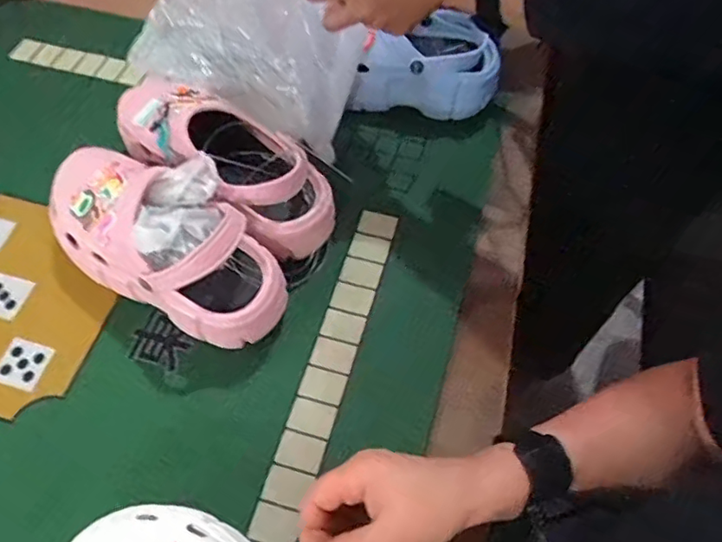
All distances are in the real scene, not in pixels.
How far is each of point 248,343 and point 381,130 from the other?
0.313 meters

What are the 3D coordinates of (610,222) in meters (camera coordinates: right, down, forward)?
(0.340, -0.065, 0.809)

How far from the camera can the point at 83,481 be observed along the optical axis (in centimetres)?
51.2

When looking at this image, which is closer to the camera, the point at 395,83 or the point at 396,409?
the point at 396,409

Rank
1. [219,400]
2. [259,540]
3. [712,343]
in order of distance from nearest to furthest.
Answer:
[259,540] < [219,400] < [712,343]

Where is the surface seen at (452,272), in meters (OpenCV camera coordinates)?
(0.093, 0.001, 0.608)

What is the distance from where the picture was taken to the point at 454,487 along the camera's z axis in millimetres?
388

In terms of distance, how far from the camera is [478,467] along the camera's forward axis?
1.327ft

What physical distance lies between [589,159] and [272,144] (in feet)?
1.231

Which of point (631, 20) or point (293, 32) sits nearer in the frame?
point (631, 20)

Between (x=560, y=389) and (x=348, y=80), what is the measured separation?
0.859 meters

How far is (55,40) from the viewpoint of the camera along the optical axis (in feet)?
2.557

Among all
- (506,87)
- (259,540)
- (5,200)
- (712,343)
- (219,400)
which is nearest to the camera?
(259,540)

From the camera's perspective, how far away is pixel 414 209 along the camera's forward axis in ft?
2.112

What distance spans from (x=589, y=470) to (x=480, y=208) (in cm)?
30.1

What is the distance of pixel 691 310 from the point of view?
3.722 feet

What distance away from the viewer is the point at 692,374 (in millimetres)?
437

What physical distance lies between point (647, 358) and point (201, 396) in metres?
0.987

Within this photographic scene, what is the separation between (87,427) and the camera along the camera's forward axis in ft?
1.738

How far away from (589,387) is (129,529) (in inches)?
40.32

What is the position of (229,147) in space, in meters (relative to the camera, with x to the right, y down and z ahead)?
(-0.142, -0.133, 0.643)

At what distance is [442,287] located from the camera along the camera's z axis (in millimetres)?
600

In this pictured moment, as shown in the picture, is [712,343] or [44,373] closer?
[44,373]
